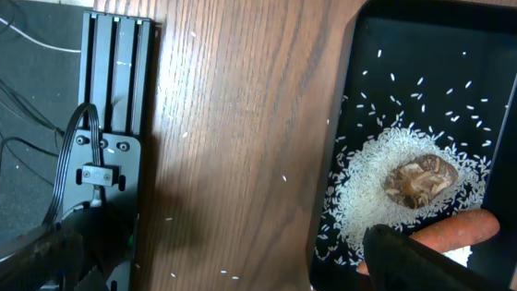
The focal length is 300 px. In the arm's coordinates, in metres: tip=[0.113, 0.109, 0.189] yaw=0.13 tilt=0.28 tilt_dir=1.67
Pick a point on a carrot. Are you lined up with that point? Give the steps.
Carrot: at (471, 227)
Where the gripper would land: (221, 134)
Error right in the image ≈ 0.234 m
Error up in the image ≈ -0.081 m
Image right, in the arm's axes = (cos(yaw), sin(yaw)) = (cos(0.13), sin(0.13)) = (0.992, 0.130)
Image up, in the arm's axes = (-sin(yaw), cos(yaw)) = (-0.130, 0.992)
Move = error right · image right + error up · image up = 0.234 · (0.992, 0.130) + (-0.081) · (-0.130, 0.992) = (0.243, -0.050) m
Target = tip + move = (0.113, 0.109) + (0.243, -0.050) = (0.356, 0.059) m
Length of the move = √(0.243² + (-0.050)²) = 0.248 m
Lined up (within 0.02 m)? 0.248 ≥ 0.02, so no
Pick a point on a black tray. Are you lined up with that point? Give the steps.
Black tray: at (446, 40)
Where the gripper would land: (221, 134)
Error right in the image ≈ 0.205 m
Error up in the image ≈ 0.090 m
Image right, in the arm's axes = (cos(yaw), sin(yaw)) = (cos(0.13), sin(0.13)) = (0.992, 0.130)
Image up, in the arm's axes = (-sin(yaw), cos(yaw)) = (-0.130, 0.992)
Move = error right · image right + error up · image up = 0.205 · (0.992, 0.130) + 0.090 · (-0.130, 0.992) = (0.192, 0.116) m
Target = tip + move = (0.113, 0.109) + (0.192, 0.116) = (0.305, 0.225) m
Length of the move = √(0.192² + 0.116²) = 0.224 m
Lined up (within 0.02 m)? 0.224 ≥ 0.02, so no
